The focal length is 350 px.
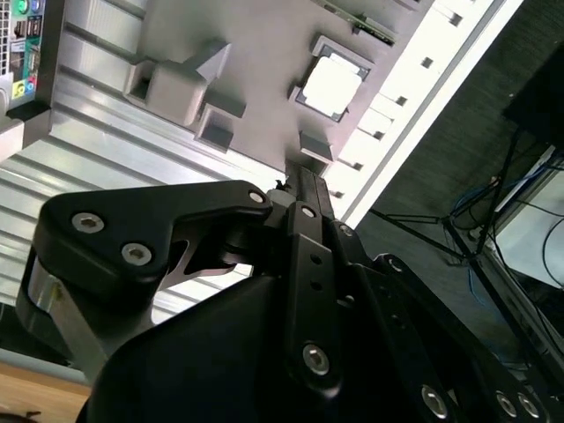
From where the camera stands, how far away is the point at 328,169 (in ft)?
1.256

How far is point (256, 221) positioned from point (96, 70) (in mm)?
312

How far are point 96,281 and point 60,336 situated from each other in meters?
0.025

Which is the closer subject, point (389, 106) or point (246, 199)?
point (246, 199)

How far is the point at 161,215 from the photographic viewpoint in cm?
8.6

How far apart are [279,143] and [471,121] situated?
1067mm

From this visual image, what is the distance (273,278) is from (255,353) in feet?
0.081

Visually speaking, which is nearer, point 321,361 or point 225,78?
point 321,361

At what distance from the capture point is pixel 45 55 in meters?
0.308

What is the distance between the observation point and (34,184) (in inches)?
15.79

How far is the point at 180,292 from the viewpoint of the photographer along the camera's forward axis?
0.485 metres

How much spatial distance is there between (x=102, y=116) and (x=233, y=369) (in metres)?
0.364

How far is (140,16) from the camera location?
30.7 cm

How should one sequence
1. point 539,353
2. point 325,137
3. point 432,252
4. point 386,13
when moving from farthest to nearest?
1. point 432,252
2. point 539,353
3. point 325,137
4. point 386,13

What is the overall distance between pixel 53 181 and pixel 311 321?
42.6cm

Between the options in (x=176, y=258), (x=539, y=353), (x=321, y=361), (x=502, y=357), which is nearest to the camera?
(x=321, y=361)

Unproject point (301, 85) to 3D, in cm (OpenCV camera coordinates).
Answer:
(2.0, -11.7, 32.9)

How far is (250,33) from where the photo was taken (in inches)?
12.08

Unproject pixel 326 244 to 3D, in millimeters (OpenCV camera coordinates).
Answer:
(16, 12, 120)

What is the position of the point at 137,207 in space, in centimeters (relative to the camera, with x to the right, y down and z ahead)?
(-3.5, -0.1, 8.4)

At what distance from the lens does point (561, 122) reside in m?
0.973

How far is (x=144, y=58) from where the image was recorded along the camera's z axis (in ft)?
1.053

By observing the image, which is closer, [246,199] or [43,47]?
[246,199]
